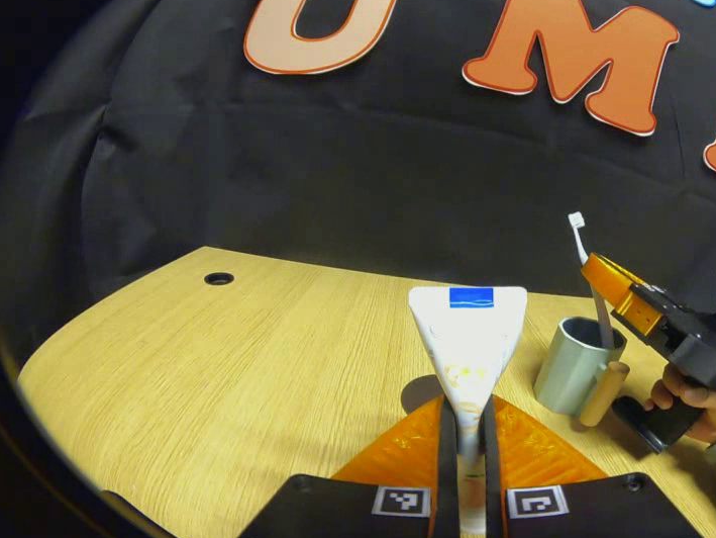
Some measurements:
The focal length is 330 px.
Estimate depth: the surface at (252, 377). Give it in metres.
Roughly 0.377m from the viewpoint.

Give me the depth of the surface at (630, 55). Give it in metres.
0.285m or so.

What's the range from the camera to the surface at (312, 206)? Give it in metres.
0.615m.

